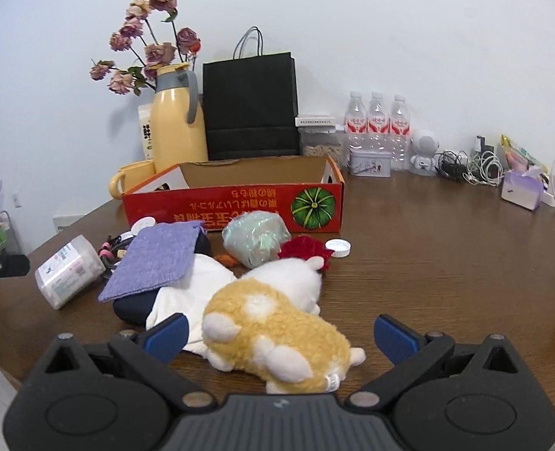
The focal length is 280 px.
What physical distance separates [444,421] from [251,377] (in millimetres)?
165

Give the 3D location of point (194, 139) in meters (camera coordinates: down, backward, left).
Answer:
(-0.208, -0.644, 0.199)

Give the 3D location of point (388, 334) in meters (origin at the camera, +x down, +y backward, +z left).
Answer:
(0.048, -0.113, -0.050)

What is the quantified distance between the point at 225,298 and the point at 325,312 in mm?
111

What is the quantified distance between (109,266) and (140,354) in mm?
289

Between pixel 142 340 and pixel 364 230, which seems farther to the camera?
pixel 364 230

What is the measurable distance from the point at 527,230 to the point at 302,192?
0.427 m

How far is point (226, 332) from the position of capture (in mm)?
154

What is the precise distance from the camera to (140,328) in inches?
8.86

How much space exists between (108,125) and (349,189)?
0.909 meters

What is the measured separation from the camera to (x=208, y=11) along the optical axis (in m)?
0.700

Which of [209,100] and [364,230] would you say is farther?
[209,100]

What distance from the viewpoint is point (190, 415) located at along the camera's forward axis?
47mm

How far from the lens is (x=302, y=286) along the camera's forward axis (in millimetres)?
210

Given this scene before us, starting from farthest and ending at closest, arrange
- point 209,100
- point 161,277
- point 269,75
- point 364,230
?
point 209,100 → point 269,75 → point 364,230 → point 161,277

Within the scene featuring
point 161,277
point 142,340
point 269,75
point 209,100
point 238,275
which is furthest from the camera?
point 209,100

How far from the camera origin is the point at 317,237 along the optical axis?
0.378 metres

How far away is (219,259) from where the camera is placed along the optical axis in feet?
1.037

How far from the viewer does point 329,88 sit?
2.474 ft

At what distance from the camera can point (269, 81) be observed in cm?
67.3

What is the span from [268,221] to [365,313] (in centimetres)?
13.3

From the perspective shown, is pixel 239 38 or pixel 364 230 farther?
pixel 239 38

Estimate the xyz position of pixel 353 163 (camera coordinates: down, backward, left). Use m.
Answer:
(-0.161, -0.698, -0.193)
